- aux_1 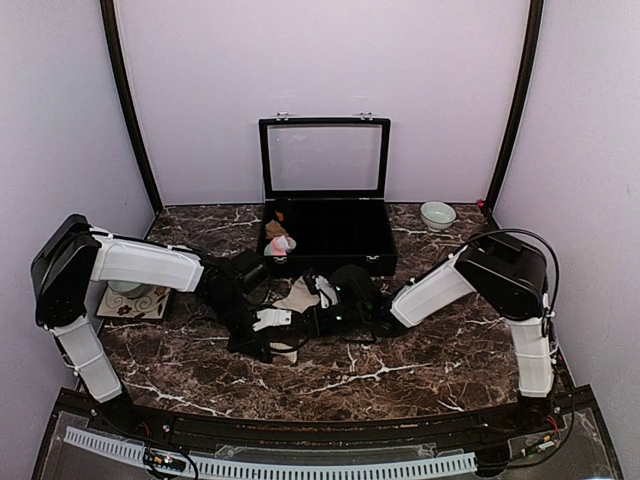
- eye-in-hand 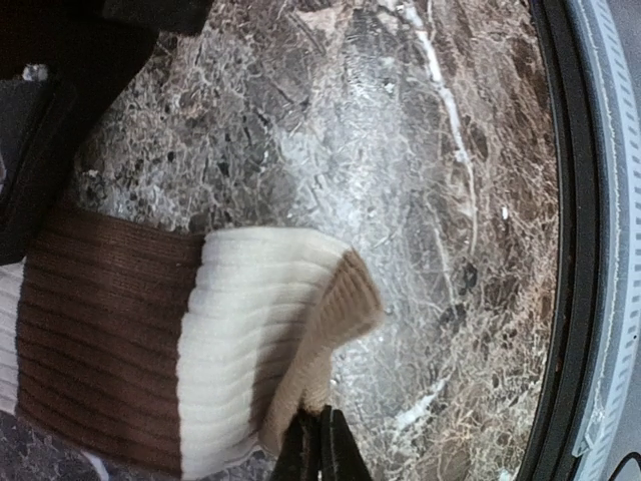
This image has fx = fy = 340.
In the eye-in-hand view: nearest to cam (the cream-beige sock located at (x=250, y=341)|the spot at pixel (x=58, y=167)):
The spot at pixel (x=58, y=167)
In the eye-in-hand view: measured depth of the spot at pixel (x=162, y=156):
98 mm
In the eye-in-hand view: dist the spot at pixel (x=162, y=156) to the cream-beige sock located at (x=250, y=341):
62 mm
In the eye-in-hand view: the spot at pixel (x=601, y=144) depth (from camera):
153 mm
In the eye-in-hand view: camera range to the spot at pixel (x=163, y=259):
92 mm
